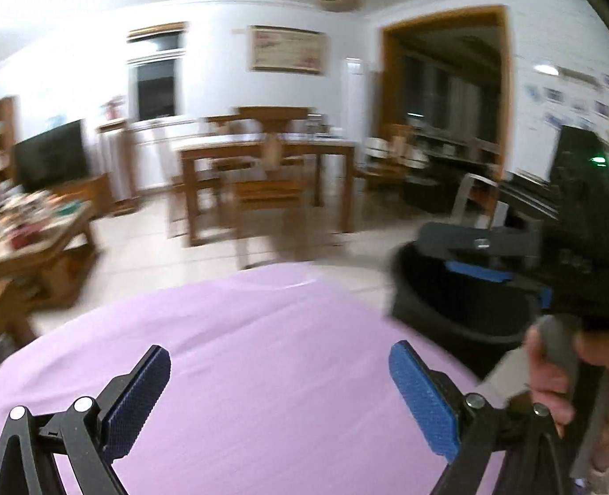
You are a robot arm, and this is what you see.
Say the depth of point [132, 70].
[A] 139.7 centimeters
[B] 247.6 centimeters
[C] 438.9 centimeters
B
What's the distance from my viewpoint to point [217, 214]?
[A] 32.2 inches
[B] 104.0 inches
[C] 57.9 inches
B
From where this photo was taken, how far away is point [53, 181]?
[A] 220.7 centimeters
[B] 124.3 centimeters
A
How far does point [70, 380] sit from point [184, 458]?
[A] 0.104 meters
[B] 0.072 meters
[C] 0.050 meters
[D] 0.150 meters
D
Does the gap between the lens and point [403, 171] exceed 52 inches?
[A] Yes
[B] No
A
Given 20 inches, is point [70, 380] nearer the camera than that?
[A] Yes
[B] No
A
